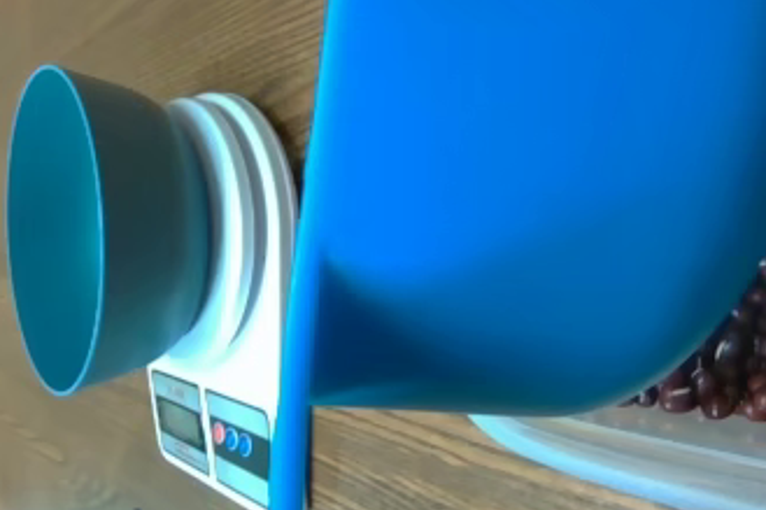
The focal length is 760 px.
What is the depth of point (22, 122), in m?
0.419
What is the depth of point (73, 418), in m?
0.696
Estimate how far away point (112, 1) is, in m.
0.585
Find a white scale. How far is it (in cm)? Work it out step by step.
Pixel: (217, 376)
Endpoints: (209, 486), (237, 96)
Span in pixels = sqrt((237 - 209)**2 + (486 - 96)**2) = 391 px
Actual span ~ 22.1 cm
Distance from the camera = focal length * actual span / span in pixels = 760 * 22.1 / 391 = 43.0 cm
